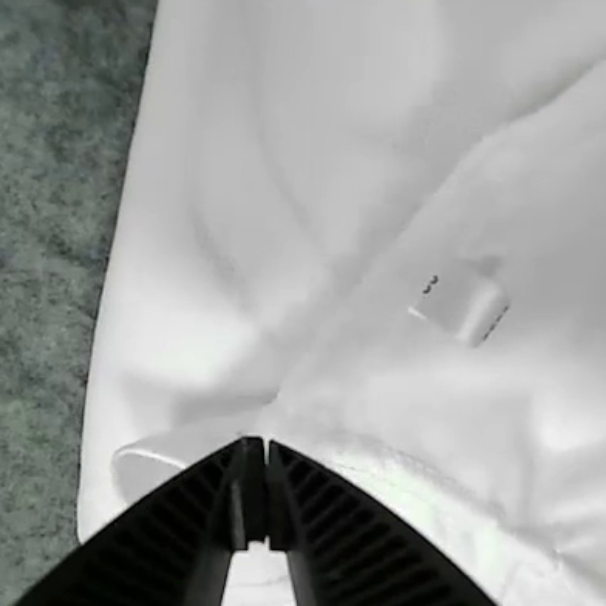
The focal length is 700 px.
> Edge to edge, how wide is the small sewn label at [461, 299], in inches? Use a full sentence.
To fit around the small sewn label at [461, 299], the fingers should spread 0.7 inches.
